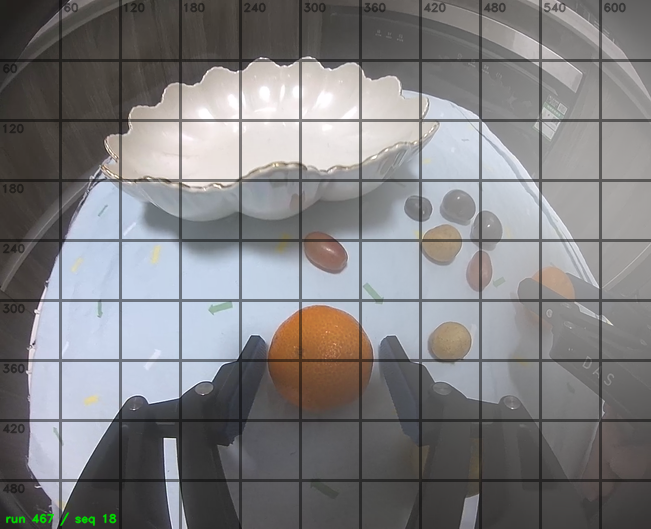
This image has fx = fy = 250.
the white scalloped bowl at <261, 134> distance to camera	227 millimeters.
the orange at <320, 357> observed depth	92 millimeters.
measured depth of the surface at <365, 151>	205 millimeters.
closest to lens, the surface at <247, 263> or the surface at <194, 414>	The surface at <194, 414>.
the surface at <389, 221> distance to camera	177 millimeters.
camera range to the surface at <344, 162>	199 millimeters.
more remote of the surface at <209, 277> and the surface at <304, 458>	The surface at <209, 277>.
